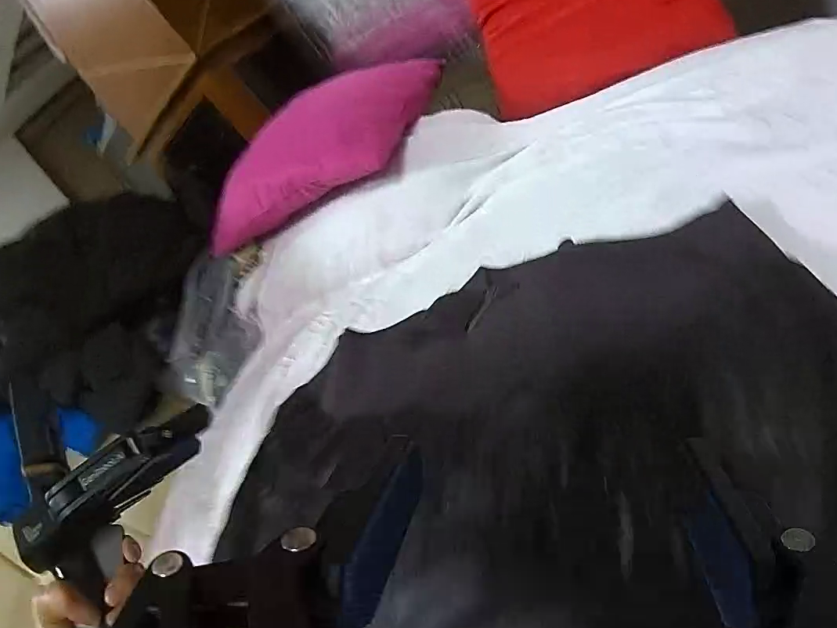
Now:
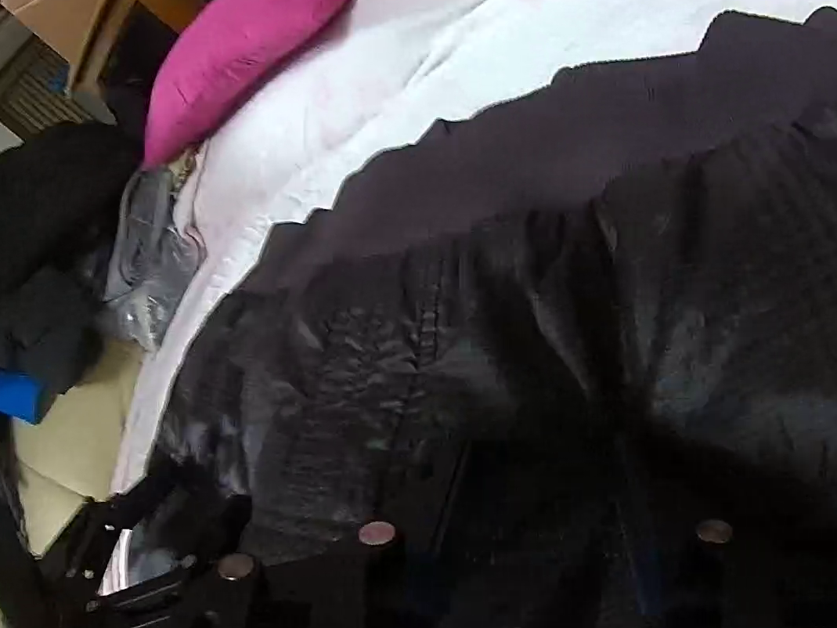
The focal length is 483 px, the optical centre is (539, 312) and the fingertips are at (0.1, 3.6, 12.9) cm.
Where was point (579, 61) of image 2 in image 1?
[578, 234]
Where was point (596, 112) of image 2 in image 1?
[590, 275]
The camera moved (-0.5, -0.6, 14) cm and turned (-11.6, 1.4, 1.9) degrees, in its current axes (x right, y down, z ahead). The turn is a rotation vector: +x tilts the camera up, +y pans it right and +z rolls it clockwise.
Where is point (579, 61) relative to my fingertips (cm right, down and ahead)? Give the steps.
Same point in image 1: (578, 234)
Lens distortion: too large to triangulate
Depth by eye ≈ 27.5 cm
Right of the camera ≈ 2.5 cm
Down from the camera ≈ -15.9 cm
Offset = (right, down, depth) − fingertips = (2.5, -15.9, 27.5) − (0.1, 3.6, 12.9) = (2.4, -19.5, 14.6) cm
Between the fingers? no
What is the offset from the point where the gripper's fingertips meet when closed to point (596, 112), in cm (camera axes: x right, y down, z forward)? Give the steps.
Same point in image 1: (590, 275)
Lens distortion: too large to triangulate
Depth by eye ≈ 19.2 cm
Right of the camera ≈ 2.4 cm
Down from the camera ≈ -8.5 cm
Offset = (right, down, depth) − fingertips = (2.4, -8.5, 19.2) − (0.1, 3.6, 12.9) = (2.3, -12.1, 6.3) cm
Between the fingers? no
